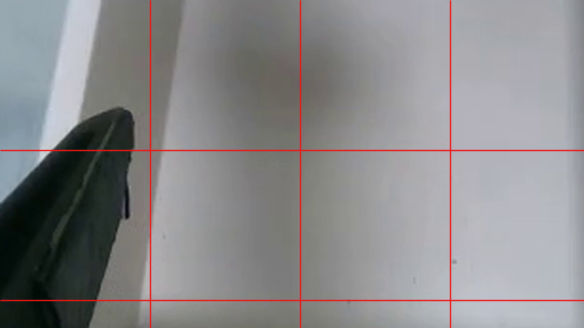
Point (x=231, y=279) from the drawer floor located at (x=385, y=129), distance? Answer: 15.5 cm
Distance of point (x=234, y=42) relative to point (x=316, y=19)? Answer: 6.3 cm
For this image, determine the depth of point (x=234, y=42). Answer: 46.3 cm
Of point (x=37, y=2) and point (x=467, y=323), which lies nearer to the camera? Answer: Point (x=467, y=323)
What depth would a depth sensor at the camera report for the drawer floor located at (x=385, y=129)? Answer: 45.6 cm
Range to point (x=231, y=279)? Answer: 44.5 cm
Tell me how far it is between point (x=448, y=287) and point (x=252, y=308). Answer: 13.7 cm
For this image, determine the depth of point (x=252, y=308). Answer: 44.0 cm
